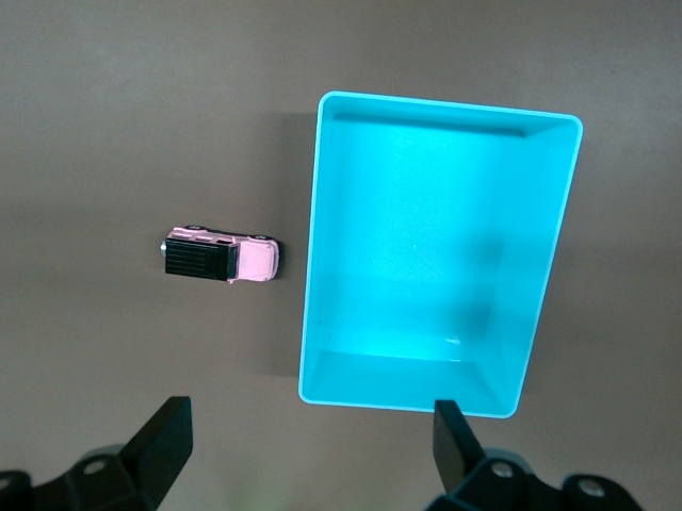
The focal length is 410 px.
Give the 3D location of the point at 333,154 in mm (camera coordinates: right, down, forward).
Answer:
(-12, -114, 458)

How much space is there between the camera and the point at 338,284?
1.648 ft

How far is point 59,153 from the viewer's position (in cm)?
46.3

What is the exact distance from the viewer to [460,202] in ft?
1.552

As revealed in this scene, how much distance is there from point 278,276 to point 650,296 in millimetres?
453

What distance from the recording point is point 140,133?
0.457 metres

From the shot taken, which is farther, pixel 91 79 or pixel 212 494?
pixel 212 494

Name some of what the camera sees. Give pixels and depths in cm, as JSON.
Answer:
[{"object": "empty bin", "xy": [330, 266], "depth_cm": 49.6}]

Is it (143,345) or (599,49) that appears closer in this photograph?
(599,49)

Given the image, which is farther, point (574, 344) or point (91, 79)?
point (574, 344)

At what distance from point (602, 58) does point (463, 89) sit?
149 mm

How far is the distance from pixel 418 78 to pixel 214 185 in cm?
25.4

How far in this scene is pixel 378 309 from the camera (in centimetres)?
51.0

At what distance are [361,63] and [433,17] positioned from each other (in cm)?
8.6

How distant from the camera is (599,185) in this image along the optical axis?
1.525 feet

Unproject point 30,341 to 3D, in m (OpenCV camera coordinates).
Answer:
(-0.403, 0.108, 0.524)

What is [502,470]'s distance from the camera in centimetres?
10.3

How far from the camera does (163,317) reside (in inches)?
20.24
